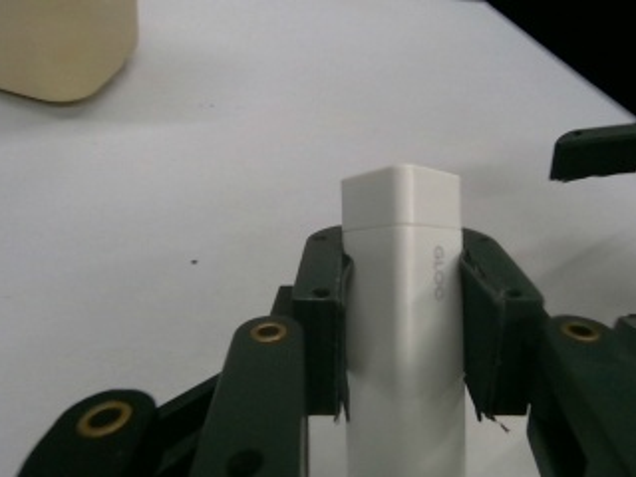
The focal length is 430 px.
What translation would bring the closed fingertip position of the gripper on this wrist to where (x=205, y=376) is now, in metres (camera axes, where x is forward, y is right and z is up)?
(0.043, -0.058, -0.041)

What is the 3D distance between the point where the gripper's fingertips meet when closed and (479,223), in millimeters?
155

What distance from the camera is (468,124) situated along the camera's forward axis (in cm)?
31.5

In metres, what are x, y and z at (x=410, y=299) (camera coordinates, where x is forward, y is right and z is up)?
(0.083, 0.018, -0.012)

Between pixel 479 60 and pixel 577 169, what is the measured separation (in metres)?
0.247

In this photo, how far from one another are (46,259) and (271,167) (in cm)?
10.9

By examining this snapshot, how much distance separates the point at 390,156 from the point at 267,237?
0.350ft

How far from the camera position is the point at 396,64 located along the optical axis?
13.73 inches

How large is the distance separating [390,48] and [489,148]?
13.2cm

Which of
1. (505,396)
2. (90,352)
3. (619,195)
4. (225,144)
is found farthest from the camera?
(619,195)

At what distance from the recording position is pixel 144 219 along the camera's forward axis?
19.3cm

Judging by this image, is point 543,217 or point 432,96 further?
point 432,96

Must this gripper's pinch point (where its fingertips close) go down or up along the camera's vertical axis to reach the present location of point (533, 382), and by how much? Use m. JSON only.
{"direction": "down", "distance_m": 0.017}

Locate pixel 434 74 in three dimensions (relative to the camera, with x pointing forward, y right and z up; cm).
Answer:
(35.4, 9.8, 13.8)

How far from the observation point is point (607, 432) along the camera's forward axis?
46mm

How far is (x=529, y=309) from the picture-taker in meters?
0.070

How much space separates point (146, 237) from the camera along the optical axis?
18.7cm

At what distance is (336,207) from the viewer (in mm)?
226

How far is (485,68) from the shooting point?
39.2 cm

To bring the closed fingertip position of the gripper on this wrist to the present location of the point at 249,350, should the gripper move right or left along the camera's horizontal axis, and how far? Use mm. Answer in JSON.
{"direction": "left", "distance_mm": 29}

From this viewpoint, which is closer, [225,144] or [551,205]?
[225,144]

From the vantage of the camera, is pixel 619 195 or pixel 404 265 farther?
pixel 619 195

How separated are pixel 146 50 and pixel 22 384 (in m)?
0.209

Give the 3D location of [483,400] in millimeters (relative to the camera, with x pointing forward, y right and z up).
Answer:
(76, 30, -29)

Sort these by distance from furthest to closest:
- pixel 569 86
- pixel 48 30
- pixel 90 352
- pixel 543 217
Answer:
pixel 569 86, pixel 543 217, pixel 48 30, pixel 90 352

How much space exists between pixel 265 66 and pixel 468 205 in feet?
0.541

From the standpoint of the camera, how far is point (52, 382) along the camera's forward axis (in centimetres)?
14.4
